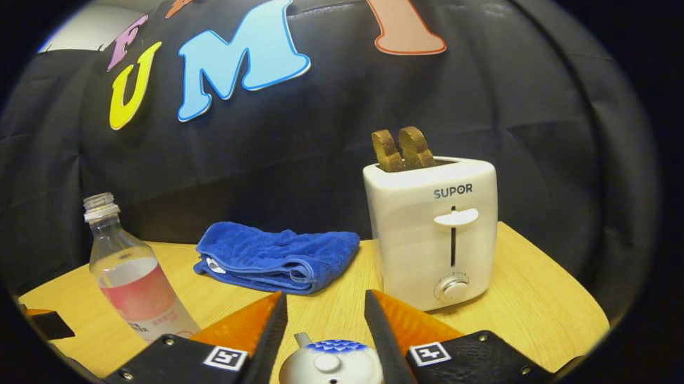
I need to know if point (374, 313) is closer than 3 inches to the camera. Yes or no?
No.

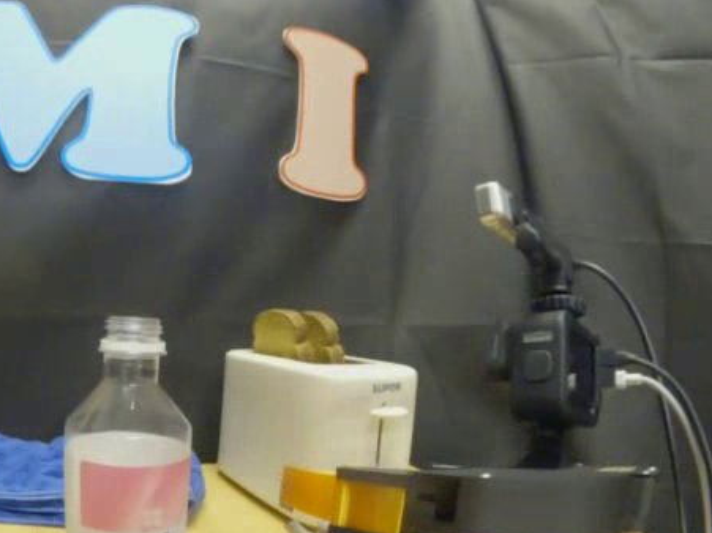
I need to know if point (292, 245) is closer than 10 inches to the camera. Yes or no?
No.

